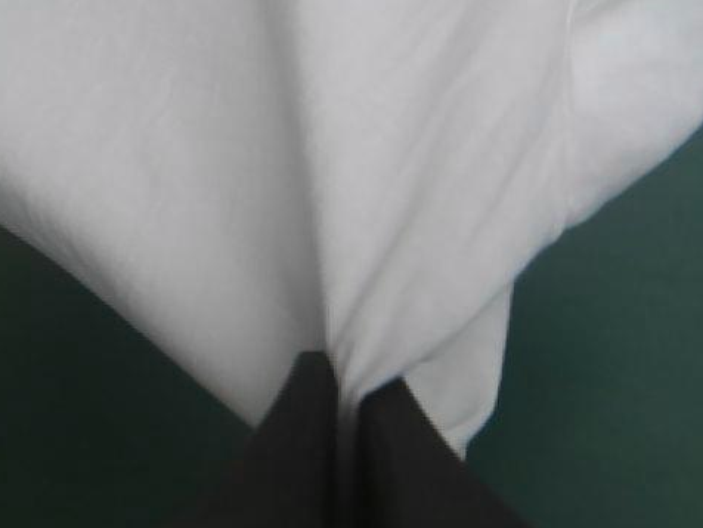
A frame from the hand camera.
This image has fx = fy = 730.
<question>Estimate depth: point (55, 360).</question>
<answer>About 0.226m.</answer>
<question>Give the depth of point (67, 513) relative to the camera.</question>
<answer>0.226m from the camera.</answer>
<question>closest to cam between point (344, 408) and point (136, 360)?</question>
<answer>Should be point (344, 408).</answer>
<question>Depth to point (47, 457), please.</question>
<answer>0.227m, roughly.</answer>
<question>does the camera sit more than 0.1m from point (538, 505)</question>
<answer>Yes</answer>
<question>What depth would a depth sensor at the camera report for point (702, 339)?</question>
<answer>About 0.206m from the camera.</answer>
